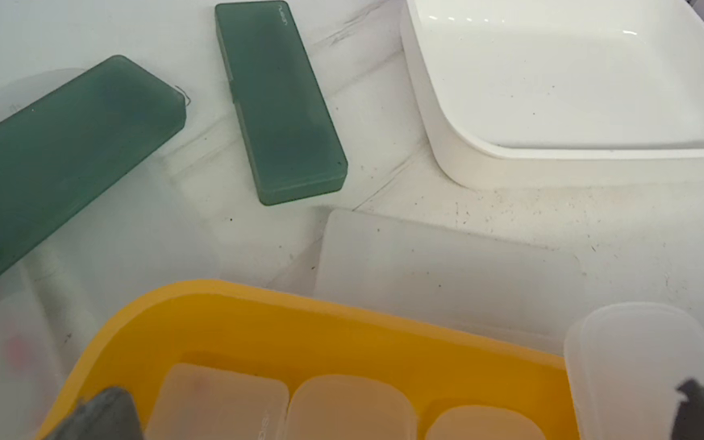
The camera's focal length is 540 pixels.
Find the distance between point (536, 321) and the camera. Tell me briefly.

The estimated depth of point (536, 321) from the camera is 383 millimeters.

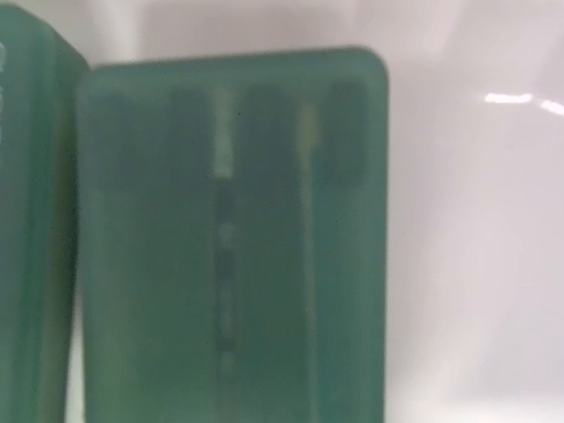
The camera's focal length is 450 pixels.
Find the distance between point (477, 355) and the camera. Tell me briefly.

The estimated depth of point (477, 355) from the camera is 117 millimeters.

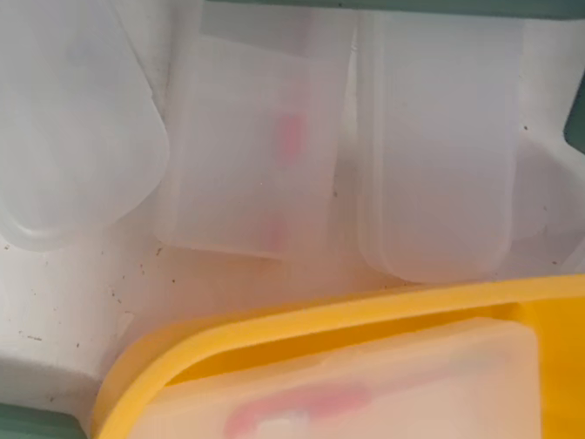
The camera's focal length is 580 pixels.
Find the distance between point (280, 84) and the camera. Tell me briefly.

The estimated depth of point (280, 84) from the camera is 238 millimeters.

